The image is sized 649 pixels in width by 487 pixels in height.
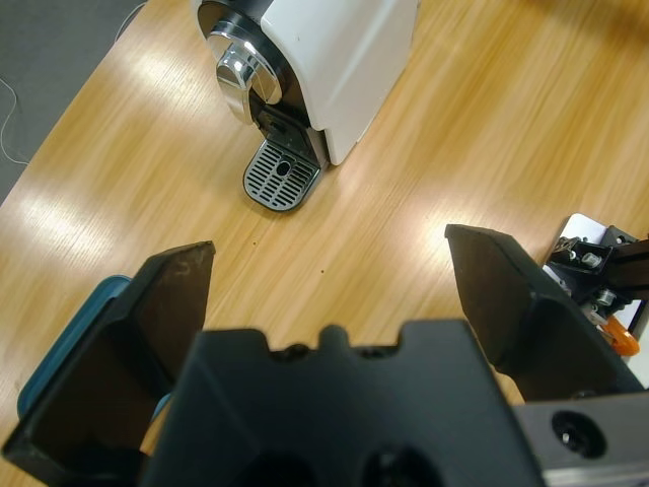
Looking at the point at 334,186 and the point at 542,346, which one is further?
the point at 334,186

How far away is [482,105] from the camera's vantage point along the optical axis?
1.262 feet

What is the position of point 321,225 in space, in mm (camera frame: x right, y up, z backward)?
(-12, 48, -384)

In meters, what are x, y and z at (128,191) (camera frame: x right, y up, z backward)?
(-0.282, 0.100, -0.417)

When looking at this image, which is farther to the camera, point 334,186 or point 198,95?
point 198,95

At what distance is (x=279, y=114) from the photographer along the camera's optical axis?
0.281 meters

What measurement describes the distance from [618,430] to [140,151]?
0.525 m

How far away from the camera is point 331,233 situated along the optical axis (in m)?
0.382

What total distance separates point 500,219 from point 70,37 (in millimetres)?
2079

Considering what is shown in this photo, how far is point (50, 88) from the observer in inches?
54.00

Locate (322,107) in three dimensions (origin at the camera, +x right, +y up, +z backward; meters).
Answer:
(-0.007, 0.137, -0.265)

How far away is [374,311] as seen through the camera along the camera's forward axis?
1.191ft

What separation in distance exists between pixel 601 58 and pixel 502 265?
1.637 feet

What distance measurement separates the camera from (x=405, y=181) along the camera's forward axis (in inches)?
15.00

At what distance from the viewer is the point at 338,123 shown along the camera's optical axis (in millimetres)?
310

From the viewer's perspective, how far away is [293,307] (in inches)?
14.72

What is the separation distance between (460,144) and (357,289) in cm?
22.5

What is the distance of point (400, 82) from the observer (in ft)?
1.312

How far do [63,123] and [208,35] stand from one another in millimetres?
370

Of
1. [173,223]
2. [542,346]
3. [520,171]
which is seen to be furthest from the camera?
[173,223]

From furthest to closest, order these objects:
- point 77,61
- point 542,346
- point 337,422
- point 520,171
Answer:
1. point 77,61
2. point 520,171
3. point 542,346
4. point 337,422

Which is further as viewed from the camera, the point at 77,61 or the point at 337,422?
the point at 77,61

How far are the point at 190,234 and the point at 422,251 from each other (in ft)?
0.988
